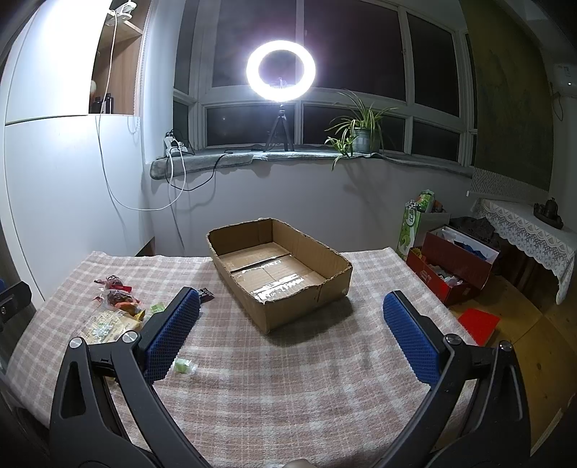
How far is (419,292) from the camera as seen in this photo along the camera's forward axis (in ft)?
1.113

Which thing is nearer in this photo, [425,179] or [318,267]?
[318,267]

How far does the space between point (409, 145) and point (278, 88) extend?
4.114ft

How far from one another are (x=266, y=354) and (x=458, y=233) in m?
0.889

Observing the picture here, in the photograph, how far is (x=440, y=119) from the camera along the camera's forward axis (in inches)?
55.04

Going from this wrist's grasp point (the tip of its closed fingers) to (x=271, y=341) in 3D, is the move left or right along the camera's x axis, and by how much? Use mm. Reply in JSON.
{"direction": "left", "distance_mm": 26}

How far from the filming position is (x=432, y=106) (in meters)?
1.367

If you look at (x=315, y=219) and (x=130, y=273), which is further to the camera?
(x=315, y=219)

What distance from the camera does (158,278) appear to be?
37.4 centimetres

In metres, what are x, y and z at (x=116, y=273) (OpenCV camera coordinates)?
(-0.379, 0.101, 0.370)

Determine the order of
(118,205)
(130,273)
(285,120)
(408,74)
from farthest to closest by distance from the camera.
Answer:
1. (408,74)
2. (285,120)
3. (118,205)
4. (130,273)

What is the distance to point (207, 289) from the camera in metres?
0.360

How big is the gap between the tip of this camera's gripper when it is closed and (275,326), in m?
0.172

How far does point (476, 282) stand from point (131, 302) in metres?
0.932

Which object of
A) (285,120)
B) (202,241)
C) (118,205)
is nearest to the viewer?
(118,205)

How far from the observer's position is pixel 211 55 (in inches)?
44.65

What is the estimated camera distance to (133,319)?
230mm

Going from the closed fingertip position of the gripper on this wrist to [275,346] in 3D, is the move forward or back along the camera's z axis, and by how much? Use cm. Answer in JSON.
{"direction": "forward", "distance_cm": 12.7}

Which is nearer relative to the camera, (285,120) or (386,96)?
(285,120)

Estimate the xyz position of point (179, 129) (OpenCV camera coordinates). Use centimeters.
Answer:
(-72.9, -64.2, 123.1)

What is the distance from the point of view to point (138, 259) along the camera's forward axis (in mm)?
424

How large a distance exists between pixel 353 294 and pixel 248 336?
18.8cm

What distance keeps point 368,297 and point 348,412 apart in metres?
0.206

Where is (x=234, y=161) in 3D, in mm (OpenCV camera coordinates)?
(-196, -237, 755)

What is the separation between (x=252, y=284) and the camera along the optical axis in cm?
37.6

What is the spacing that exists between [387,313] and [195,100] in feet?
5.263

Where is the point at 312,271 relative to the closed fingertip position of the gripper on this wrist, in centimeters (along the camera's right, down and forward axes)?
(4.1, 4.6, 27.6)
